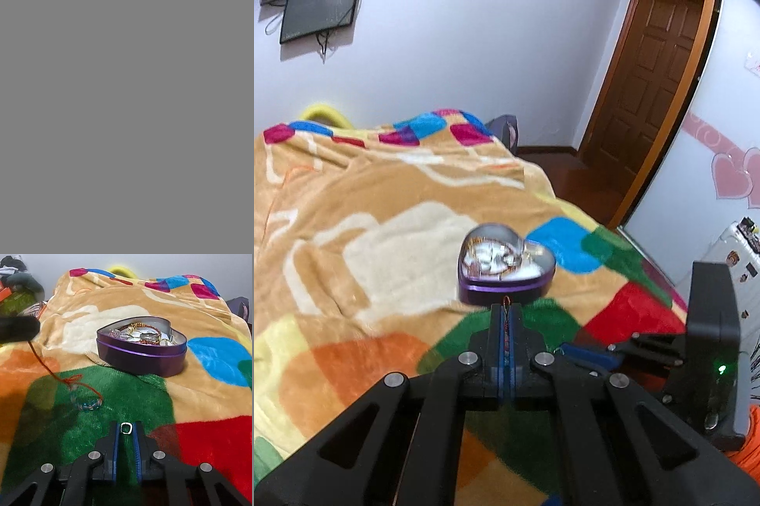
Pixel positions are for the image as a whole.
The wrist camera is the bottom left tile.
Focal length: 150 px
what depth is the purple heart-shaped tin at (141, 356) at
Give it in centimeters. Answer: I'd say 14.1cm.
Check which of the surface at (136, 283) and the surface at (226, 372) is farther from the camera. Answer: The surface at (136, 283) is further.
How far is the surface at (187, 473) to the purple heart-shaped tin at (141, 356), in centimeters? Answer: Best guess: 10.7cm.
Checking: how far is the surface at (84, 288) from my camera right now, in centimeters? Answer: About 52.4cm.
distance from camera to the surface at (115, 379), in centimeters? Answer: I'd estimate 16.0cm.
